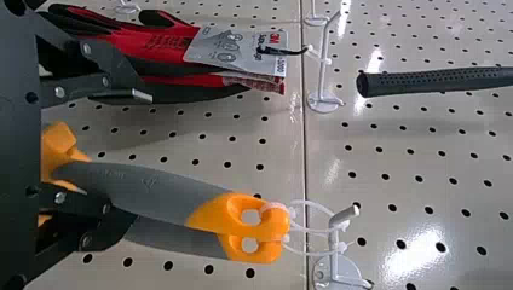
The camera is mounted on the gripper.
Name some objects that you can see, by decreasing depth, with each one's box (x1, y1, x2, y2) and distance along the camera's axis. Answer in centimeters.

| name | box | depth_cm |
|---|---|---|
| white metal hook | [305, 0, 329, 27] | 38.5 |
| white metal hook | [307, 10, 345, 114] | 27.7 |
| black rubber handle | [356, 66, 513, 98] | 22.2 |

